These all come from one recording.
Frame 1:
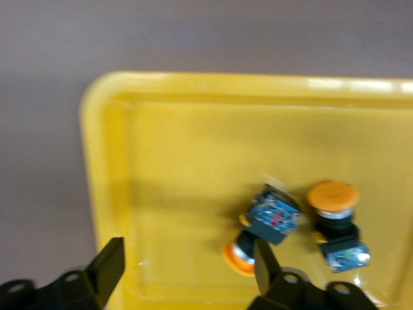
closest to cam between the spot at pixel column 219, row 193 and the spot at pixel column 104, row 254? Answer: spot at pixel column 104, row 254
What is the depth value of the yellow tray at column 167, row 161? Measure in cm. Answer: 23.2
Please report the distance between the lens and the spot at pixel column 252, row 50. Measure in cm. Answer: 20.4
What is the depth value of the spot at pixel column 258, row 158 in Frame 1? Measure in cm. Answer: 23.0
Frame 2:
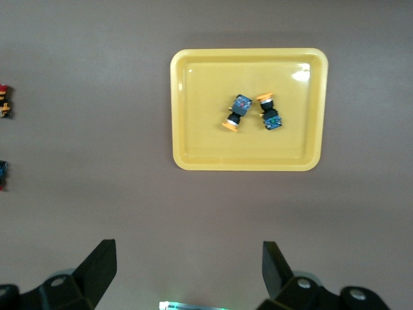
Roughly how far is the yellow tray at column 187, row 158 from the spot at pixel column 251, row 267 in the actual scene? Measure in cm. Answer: 33.4
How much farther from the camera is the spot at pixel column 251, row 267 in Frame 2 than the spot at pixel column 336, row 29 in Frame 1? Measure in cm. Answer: 45.4
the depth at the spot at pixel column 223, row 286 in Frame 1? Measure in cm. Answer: 27.4
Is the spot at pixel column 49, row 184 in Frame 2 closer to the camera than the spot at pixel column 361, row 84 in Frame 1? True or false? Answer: False
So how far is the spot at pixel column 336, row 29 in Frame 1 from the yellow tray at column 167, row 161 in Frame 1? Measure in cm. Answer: 17.9
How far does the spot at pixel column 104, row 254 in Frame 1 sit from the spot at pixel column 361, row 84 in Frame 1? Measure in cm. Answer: 20.7
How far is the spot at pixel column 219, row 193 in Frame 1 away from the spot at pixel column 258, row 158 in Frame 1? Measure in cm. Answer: 5.1
